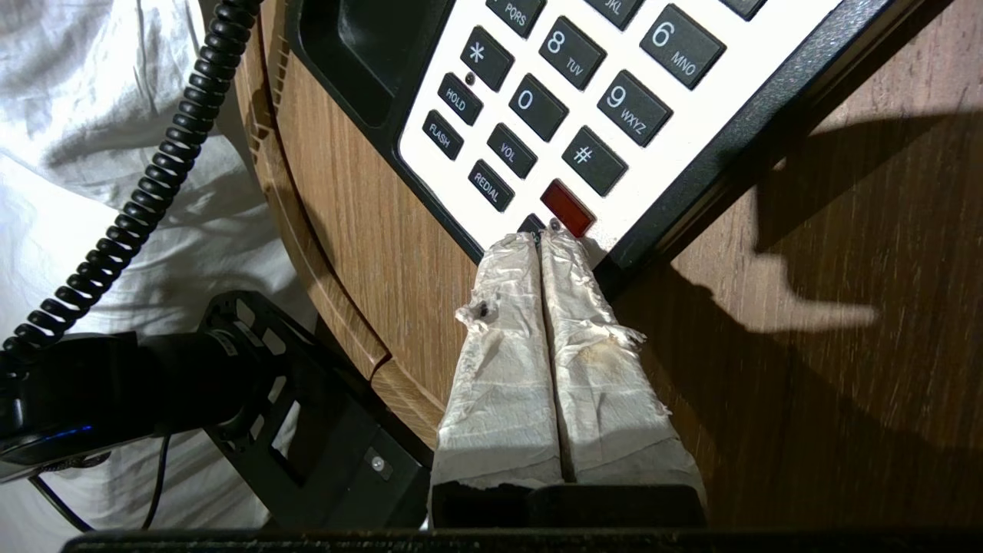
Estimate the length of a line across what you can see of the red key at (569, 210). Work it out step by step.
Real size ≈ 1.5 cm
Edges: (547, 187), (588, 230)
Size in the image = √((588 − 547)² + (230 − 187)²) = 59 px
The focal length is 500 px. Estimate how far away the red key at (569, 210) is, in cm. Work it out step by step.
Distance from the camera = focal length × real size / size in the image = 500 × 1.5 / 59 = 12.7 cm
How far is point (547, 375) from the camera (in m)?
0.086
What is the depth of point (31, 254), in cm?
50.7
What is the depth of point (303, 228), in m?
0.250
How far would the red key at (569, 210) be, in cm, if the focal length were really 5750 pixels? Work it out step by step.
Distance from the camera = focal length × real size / size in the image = 5750 × 1.5 / 59 = 146.2 cm
